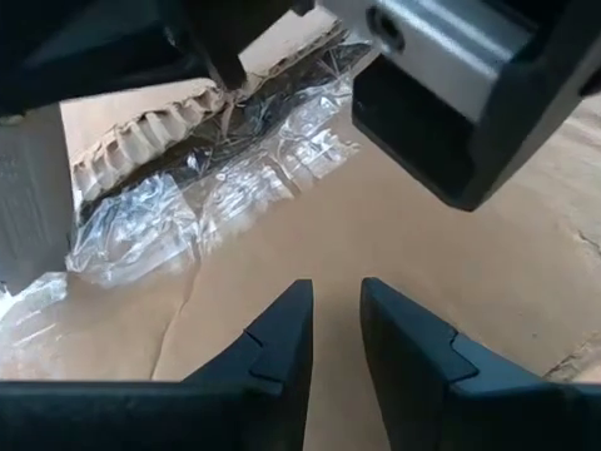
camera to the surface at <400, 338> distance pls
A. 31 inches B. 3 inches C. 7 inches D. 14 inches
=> B. 3 inches
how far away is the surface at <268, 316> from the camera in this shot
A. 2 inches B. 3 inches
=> B. 3 inches
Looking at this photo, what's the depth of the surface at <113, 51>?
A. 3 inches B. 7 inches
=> A. 3 inches
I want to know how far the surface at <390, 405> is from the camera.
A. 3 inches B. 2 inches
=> A. 3 inches
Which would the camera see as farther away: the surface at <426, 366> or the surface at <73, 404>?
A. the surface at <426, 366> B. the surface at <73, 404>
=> A. the surface at <426, 366>
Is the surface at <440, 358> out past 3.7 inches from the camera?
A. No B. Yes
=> A. No
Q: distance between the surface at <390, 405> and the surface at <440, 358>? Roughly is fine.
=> 1 inch
